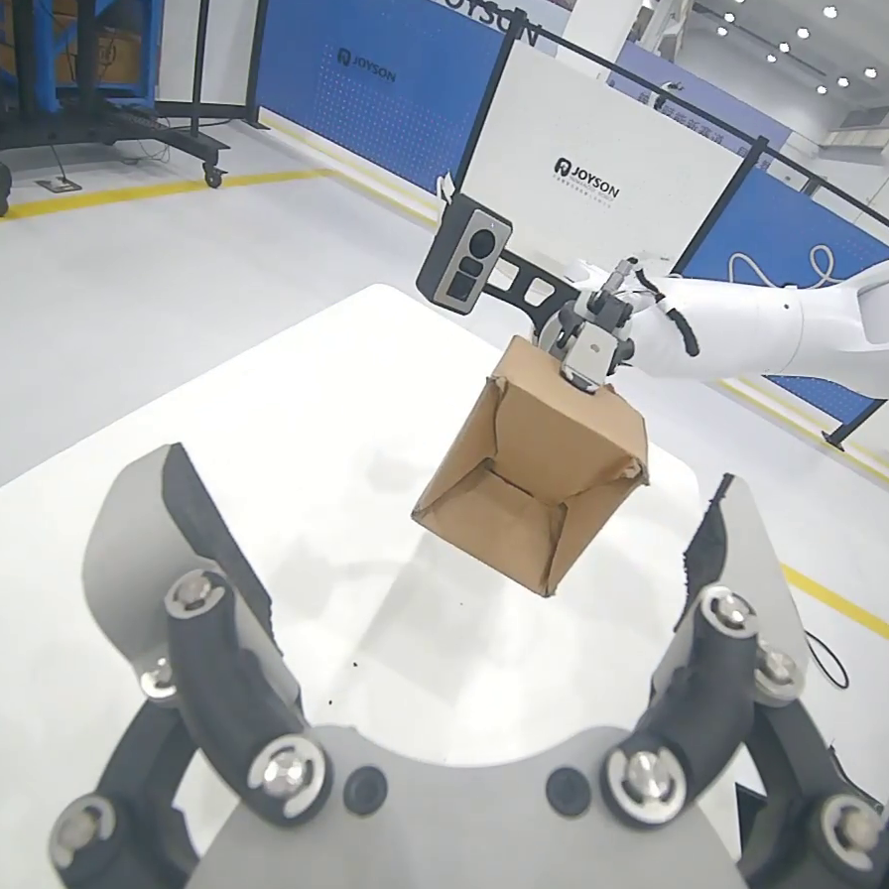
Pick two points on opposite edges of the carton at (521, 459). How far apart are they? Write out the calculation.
Real size: about 7.4 cm
Edge pixels: (462, 425), (613, 513)
Size in pixels = sqrt((613 - 462)^2 + (513 - 425)^2) = 175 px
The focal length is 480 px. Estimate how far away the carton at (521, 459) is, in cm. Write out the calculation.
Distance from the camera = focal length * real size / size in pixels = 480 * 7.4 / 175 = 20.3 cm
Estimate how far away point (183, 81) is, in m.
2.47
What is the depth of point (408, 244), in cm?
260.0
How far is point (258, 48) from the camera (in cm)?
282.8
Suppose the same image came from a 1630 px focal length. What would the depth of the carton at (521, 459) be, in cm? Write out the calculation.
Distance from the camera = focal length * real size / size in pixels = 1630 * 7.4 / 175 = 68.9 cm
